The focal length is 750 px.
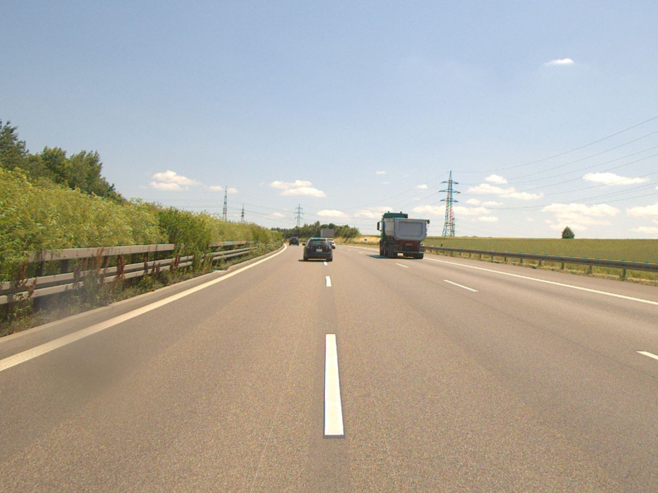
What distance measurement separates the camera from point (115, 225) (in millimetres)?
19007

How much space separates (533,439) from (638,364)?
440 centimetres

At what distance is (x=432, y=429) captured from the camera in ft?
20.5

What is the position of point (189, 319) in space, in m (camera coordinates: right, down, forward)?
(-2.64, 1.33, 14.37)

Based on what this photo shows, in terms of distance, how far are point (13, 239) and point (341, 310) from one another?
721 cm

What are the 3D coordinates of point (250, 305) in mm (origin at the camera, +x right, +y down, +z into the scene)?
(-1824, 1295, 17615)

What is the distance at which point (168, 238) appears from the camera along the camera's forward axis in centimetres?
2369

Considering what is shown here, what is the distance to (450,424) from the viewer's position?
6.34 m

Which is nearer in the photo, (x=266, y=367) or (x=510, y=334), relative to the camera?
(x=266, y=367)

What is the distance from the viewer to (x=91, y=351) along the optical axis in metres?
10.4

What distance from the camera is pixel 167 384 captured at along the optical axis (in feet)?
26.9

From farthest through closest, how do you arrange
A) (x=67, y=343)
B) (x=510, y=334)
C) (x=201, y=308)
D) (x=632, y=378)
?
(x=201, y=308)
(x=510, y=334)
(x=67, y=343)
(x=632, y=378)

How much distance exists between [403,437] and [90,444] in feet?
7.86

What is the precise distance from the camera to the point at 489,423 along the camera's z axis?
20.9 ft

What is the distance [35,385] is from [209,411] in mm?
2276

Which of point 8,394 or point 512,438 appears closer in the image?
point 512,438

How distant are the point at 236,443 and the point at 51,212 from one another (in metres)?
7.42

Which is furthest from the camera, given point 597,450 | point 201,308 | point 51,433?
point 201,308

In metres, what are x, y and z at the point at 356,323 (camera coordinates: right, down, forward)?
(0.52, 1.36, 14.06)

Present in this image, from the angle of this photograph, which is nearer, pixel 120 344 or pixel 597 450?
pixel 597 450

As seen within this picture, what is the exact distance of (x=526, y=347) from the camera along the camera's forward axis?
430 inches

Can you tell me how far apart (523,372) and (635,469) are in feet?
12.5

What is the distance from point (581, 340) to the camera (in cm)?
1162
